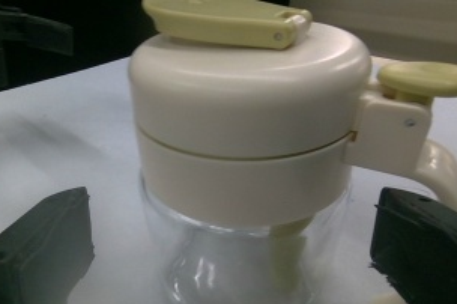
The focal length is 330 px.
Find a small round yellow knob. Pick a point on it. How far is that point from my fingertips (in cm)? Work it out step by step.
Where the fingertips would meet: pixel (226, 199), depth ~ 11.2 cm
Small round yellow knob: pixel (420, 80), depth ~ 8.5 cm
Forward = object depth - fingertip depth = 8.5 - 11.2 = -2.7 cm
Right of the fingertips ~ 4.9 cm
Down from the fingertips ~ -3.3 cm
Total distance = sqrt(forward**2 + right**2 + down**2) = sqrt((-2.7)**2 + 4.9**2 + (-3.3)**2) = 6.5 cm
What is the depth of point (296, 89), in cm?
8.4
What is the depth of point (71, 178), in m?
0.26
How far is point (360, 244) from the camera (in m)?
0.18
